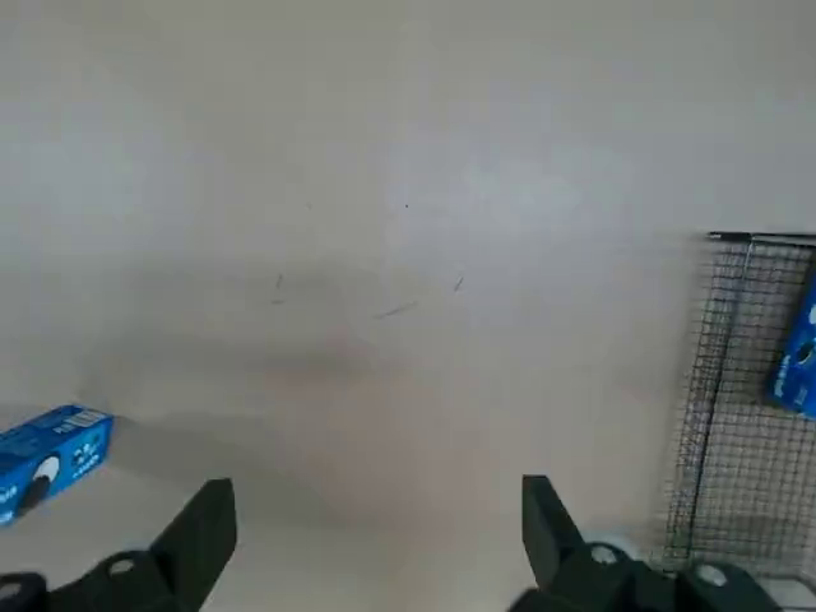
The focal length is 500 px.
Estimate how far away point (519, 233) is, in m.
0.524
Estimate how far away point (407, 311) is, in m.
0.537
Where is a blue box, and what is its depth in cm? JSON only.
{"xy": [46, 453], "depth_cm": 46.0}
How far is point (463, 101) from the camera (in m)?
0.503
